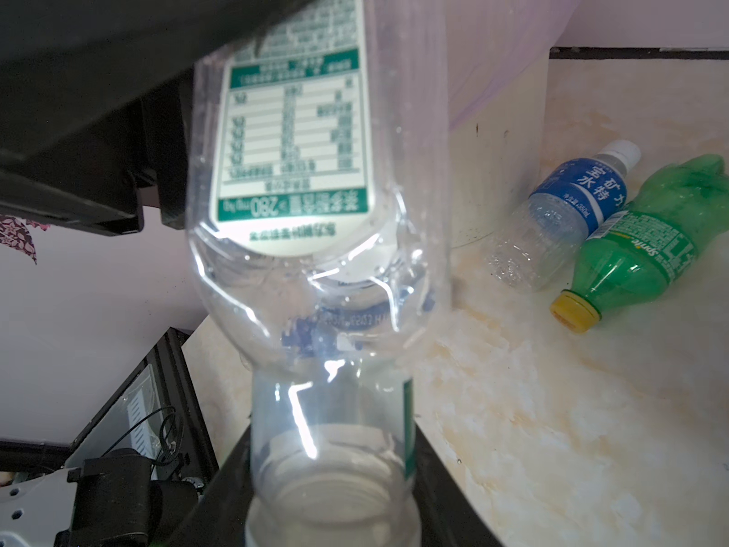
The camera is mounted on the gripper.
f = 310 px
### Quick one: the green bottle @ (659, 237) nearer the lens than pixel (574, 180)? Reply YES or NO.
YES.

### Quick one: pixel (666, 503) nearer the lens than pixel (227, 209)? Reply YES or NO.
NO.

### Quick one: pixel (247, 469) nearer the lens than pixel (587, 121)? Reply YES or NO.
YES.

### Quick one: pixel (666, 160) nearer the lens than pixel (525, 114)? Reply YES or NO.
NO.

